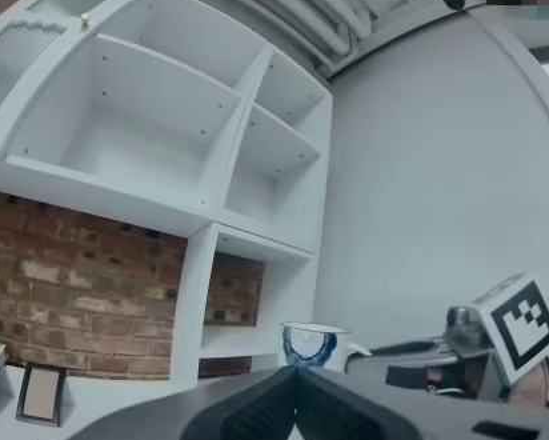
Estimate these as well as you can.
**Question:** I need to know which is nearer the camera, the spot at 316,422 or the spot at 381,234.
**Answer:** The spot at 316,422

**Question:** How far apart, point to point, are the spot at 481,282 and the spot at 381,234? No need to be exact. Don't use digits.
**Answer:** Sixteen inches

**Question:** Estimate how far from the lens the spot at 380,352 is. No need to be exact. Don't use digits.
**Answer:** Seven inches

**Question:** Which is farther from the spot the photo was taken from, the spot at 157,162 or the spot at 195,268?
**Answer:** The spot at 157,162

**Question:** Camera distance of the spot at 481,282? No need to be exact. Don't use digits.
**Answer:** Sixteen inches

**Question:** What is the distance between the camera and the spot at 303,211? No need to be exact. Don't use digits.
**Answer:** Twenty-five inches

